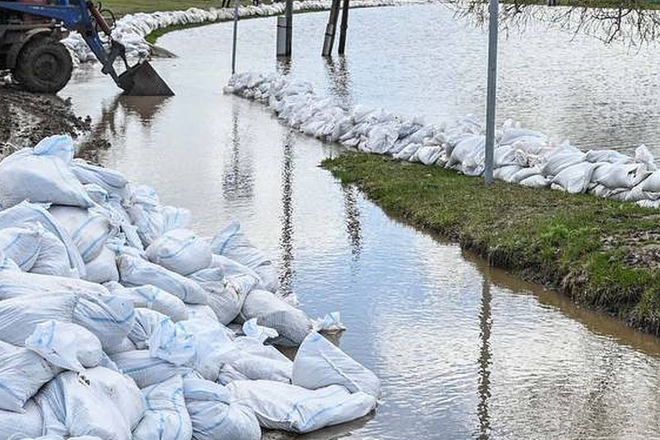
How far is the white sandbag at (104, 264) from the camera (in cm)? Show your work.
Edges: (104, 245), (104, 283)
Physical size ≈ 19.9 cm
Apparent size = 283 - 245 = 38 px
Focal length ≈ 1190 px
Distance from the camera = focal length * physical size / apparent size = 1190 * 19.9 / 38 = 623.2 cm
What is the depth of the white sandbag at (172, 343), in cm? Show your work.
Edges: (147, 343), (195, 343)
Physical size ≈ 21.7 cm
Apparent size = 195 - 147 = 48 px
Distance from the camera = focal length * physical size / apparent size = 1190 * 21.7 / 48 = 538.0 cm
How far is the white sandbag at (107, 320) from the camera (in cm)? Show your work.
Edges: (72, 320), (134, 320)
Physical size ≈ 27.5 cm
Apparent size = 134 - 72 = 62 px
Distance from the camera = focal length * physical size / apparent size = 1190 * 27.5 / 62 = 527.8 cm
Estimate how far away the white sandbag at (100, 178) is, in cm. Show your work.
Edges: (70, 166), (127, 191)
Physical size ≈ 38.6 cm
Apparent size = sqrt((127 - 70)^2 + (191 - 166)^2) = 62 px
Distance from the camera = focal length * physical size / apparent size = 1190 * 38.6 / 62 = 740.9 cm
